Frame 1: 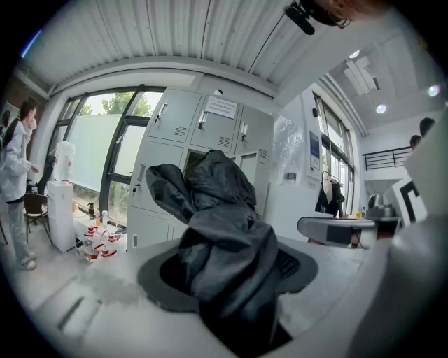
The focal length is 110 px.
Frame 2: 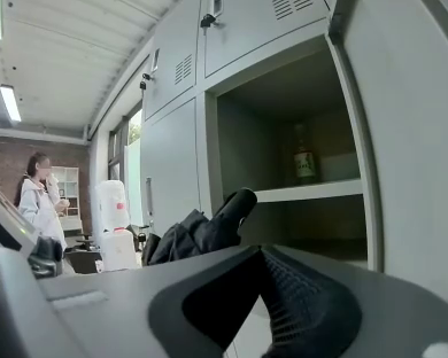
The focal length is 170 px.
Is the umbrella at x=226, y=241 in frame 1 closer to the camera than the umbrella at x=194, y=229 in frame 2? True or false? true
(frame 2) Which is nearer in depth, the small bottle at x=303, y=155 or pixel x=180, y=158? pixel x=180, y=158
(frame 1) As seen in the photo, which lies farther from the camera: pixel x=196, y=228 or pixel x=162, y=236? pixel x=162, y=236
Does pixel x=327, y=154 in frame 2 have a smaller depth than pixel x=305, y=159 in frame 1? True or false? true
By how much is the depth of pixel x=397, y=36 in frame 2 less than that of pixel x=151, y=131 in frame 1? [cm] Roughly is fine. 49 centimeters
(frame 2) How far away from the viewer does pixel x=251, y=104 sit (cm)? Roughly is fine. ~42 centimeters
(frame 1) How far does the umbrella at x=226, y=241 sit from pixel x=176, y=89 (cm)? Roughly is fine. ~95 centimeters
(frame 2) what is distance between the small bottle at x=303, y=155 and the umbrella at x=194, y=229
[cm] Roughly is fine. ~44 centimeters
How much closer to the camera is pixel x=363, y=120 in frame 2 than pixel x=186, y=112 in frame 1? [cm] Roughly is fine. 46 centimeters
